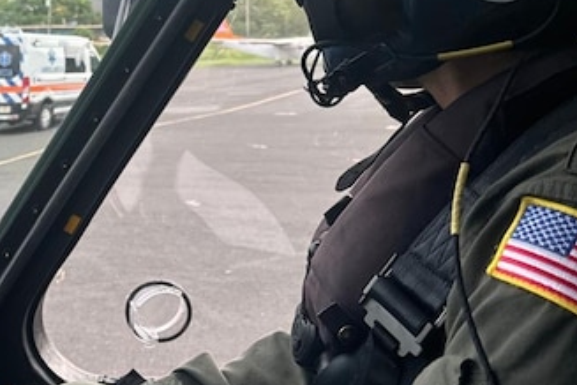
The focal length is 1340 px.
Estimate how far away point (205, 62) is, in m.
1.692
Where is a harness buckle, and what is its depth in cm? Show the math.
Location: (399, 313)
Endpoints: (371, 281), (426, 343)
Size in the image = √((426 − 371)² + (343 − 281)²) = 83 px
True size ≈ 6.4 cm
Distance from the camera = focal length × true size / size in the image = 1340 × 6.4 / 83 = 103.3 cm
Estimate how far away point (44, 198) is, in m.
1.703
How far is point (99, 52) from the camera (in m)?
1.689
